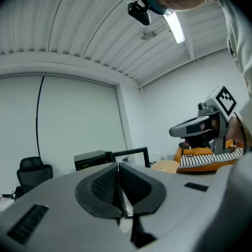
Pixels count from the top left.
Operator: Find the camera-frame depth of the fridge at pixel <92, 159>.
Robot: ~0.677 m
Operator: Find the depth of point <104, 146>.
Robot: ~1.494 m
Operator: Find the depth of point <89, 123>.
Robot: ~1.370 m
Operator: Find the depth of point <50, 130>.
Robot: ~0.853 m
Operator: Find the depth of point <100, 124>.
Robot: ~1.546 m
